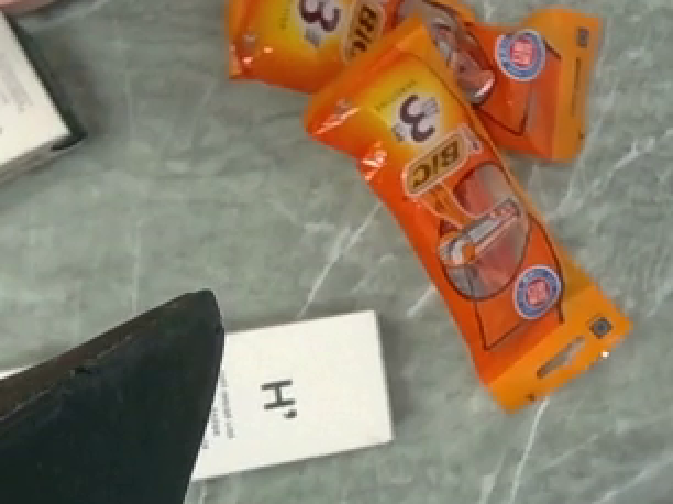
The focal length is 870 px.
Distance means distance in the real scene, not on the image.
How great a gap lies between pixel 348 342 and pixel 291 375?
0.089 feet

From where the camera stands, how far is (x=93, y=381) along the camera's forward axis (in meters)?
0.112

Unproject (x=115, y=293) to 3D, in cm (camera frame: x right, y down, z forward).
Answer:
(-9.4, 1.8, 40.2)

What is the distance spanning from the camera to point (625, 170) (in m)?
0.421

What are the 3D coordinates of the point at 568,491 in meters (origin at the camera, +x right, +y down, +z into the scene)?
(0.113, 0.117, 0.414)

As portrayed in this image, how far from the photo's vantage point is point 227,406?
370mm

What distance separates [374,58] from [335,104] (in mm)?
30

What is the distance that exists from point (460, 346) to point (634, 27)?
0.611ft

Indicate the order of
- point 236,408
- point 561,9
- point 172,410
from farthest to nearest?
1. point 561,9
2. point 236,408
3. point 172,410

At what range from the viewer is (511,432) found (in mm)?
413

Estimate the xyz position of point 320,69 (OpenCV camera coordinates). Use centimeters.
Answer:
(-0.7, -8.2, 39.4)

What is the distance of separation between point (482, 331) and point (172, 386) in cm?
27.2

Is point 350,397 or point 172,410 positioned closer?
point 172,410

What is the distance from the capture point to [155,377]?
0.130 m

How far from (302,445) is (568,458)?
0.440ft

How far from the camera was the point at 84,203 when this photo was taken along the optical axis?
0.402 meters

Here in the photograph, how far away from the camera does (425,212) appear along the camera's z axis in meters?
0.380

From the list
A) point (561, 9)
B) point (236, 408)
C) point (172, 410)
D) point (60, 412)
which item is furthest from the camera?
point (561, 9)

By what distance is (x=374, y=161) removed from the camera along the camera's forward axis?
1.238 ft

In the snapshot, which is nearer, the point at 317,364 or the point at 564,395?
the point at 317,364

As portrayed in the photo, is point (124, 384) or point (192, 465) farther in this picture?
point (192, 465)

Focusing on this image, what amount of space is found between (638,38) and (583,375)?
0.175 m

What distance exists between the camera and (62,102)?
0.387 meters
